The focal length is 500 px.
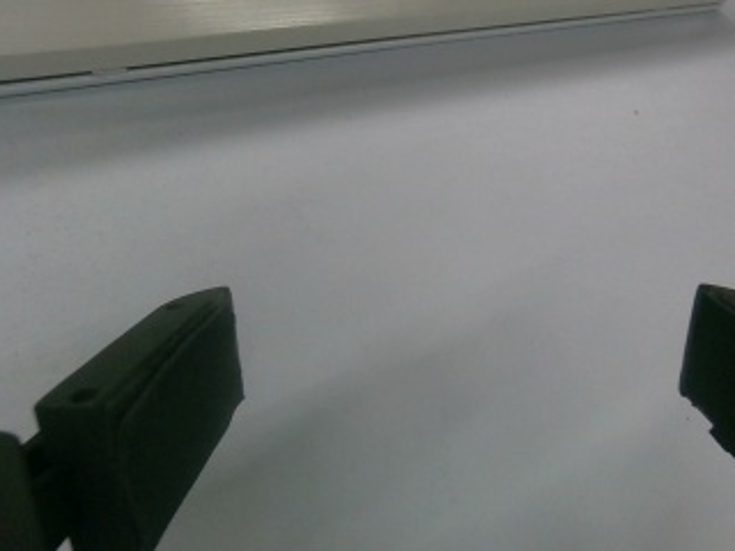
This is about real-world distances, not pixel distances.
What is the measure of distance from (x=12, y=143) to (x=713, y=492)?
0.236m

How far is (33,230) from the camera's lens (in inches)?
5.98

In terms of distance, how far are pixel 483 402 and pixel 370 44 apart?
6.11 inches

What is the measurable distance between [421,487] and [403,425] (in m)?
0.016

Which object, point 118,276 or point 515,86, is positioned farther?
point 515,86

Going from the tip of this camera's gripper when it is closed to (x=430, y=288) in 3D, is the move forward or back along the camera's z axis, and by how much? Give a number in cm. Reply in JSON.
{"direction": "forward", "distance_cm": 4.4}

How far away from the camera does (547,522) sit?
123 mm

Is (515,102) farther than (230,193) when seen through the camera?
Yes

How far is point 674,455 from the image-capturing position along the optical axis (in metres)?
0.136

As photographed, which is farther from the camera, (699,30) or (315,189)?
(699,30)

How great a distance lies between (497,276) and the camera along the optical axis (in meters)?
0.162

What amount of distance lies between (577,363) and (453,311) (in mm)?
41

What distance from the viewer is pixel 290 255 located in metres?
0.157

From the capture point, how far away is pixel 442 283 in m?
0.158

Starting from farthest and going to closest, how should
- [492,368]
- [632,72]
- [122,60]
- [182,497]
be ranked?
[632,72]
[122,60]
[492,368]
[182,497]

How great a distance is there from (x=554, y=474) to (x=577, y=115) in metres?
0.156

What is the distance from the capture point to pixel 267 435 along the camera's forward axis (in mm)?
128

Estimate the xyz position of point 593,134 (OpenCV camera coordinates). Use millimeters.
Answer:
(98, -62, 209)

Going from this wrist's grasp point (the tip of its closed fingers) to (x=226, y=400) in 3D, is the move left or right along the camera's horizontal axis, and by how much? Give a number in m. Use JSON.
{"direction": "left", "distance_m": 0.044}

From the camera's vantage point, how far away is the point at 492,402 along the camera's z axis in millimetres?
139

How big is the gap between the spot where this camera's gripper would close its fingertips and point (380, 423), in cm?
4.1

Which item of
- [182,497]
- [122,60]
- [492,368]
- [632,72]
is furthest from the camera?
[632,72]

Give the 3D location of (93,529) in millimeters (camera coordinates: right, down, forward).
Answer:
(-33, 31, 64)

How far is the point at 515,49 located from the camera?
23.5 centimetres

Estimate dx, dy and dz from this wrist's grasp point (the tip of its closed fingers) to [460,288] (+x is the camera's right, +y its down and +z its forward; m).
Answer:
(0.010, -0.003, 0.046)

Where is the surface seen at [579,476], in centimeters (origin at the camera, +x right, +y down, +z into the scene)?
(5.7, 5.4, 13.0)

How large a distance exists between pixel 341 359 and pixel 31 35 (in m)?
0.155
